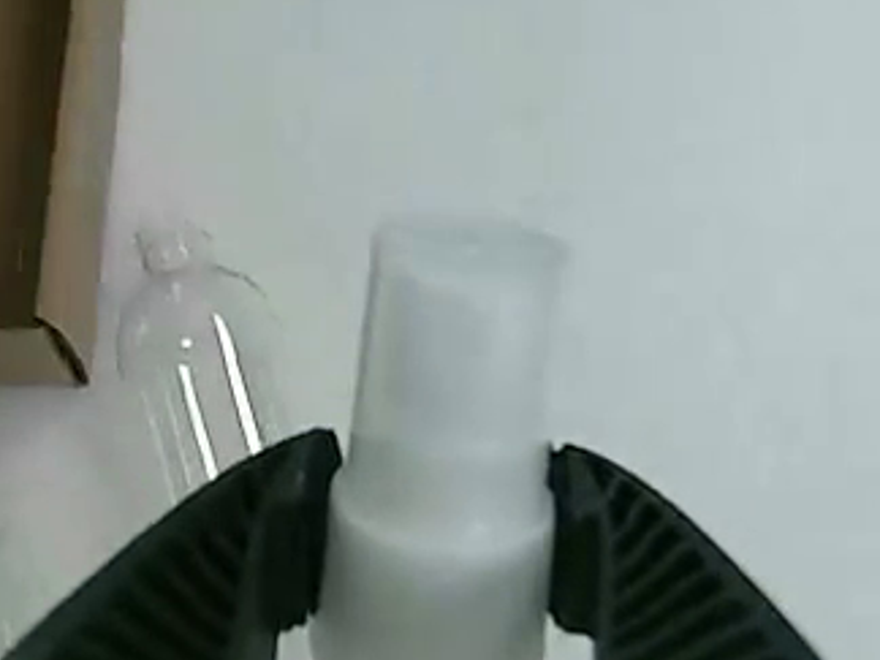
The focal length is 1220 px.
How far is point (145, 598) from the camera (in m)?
0.105
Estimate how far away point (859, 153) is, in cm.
39.0
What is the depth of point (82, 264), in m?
0.320
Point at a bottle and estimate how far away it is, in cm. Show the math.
Location: (194, 327)
Opposite edges: (120, 373), (265, 355)
Span in pixels = √((265 - 120)² + (373 - 355)²) = 146 px
Real span ≈ 3.9 cm
Distance = focal length × real span / span in pixels = 1220 × 3.9 / 146 = 32.6 cm
